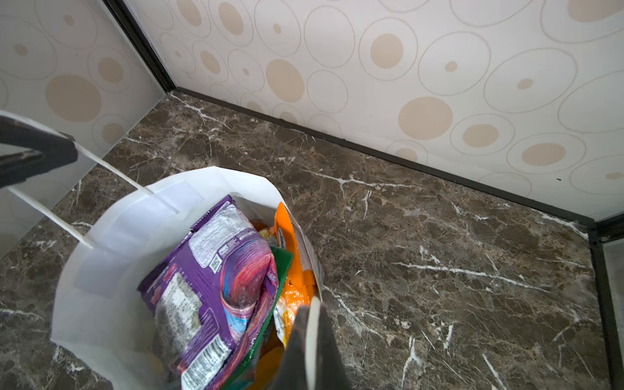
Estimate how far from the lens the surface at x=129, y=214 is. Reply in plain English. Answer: Depth: 0.205 meters.
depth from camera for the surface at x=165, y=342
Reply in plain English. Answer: I'd say 0.178 meters.
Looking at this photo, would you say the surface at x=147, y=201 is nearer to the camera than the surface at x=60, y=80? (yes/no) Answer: Yes.
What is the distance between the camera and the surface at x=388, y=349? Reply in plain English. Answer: Somewhere near 0.364 meters.
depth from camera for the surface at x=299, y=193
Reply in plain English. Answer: Depth: 0.504 meters.
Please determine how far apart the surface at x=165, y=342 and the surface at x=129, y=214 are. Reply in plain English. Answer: Around 0.112 meters.
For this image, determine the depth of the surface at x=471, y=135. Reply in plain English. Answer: Around 0.449 meters.
